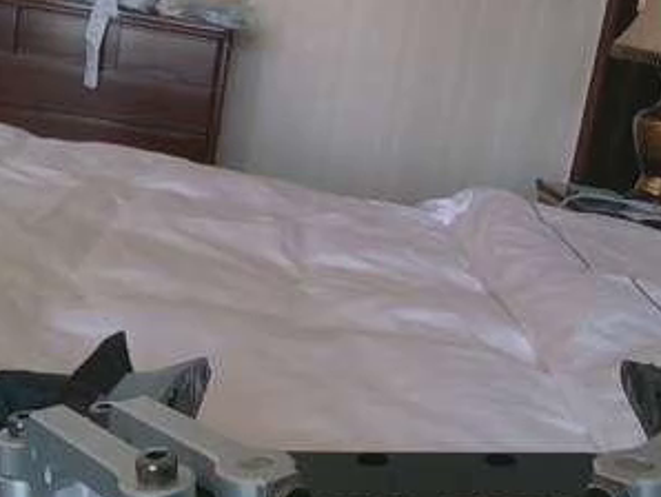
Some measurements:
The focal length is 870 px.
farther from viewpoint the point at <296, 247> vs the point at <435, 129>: the point at <435, 129>
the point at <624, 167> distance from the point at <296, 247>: 2.86 metres
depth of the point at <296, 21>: 3.69 metres
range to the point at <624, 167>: 3.82 metres
